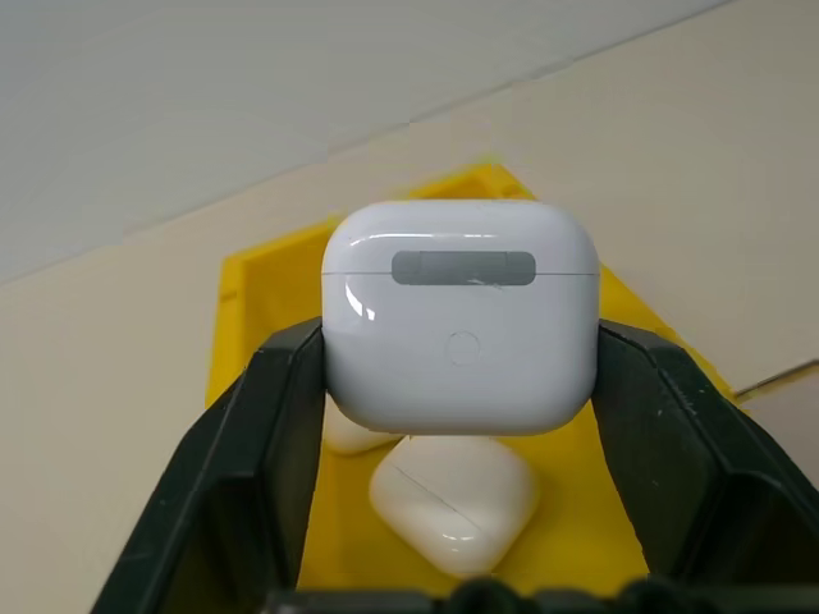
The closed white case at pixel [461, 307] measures 5 cm across.
